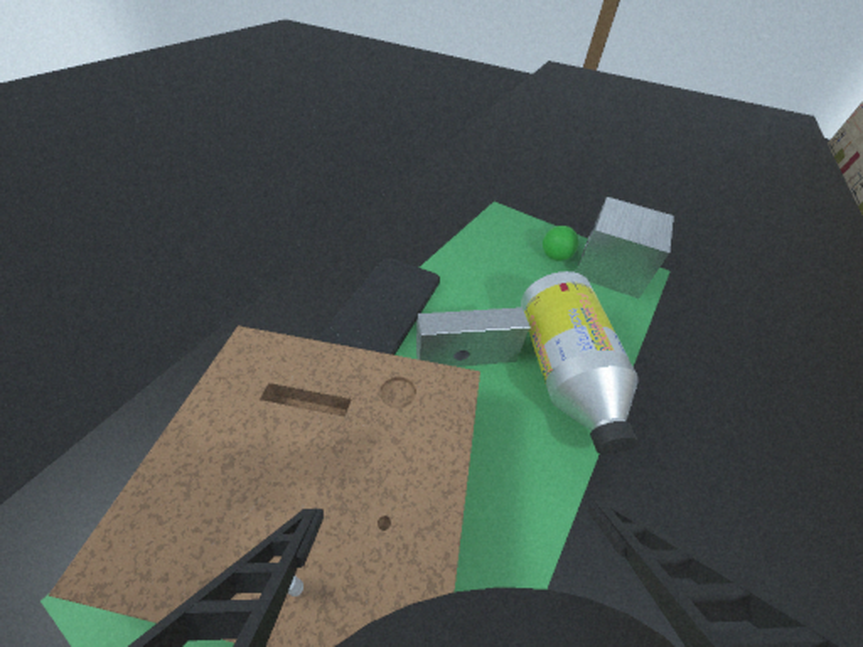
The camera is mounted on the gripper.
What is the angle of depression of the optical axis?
48 deg
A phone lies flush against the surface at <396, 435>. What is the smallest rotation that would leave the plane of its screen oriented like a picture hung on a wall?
90 deg
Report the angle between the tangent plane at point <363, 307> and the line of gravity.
90 deg
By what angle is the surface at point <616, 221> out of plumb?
90 deg
